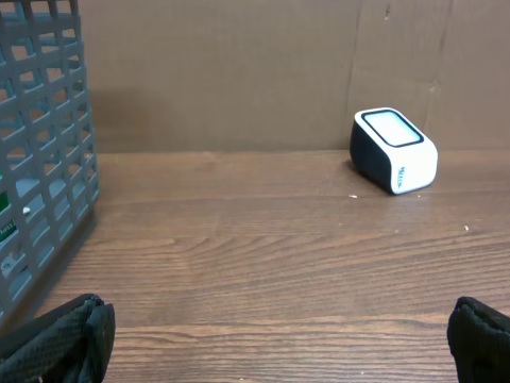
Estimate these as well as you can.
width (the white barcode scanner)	6 in
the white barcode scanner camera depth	18 in
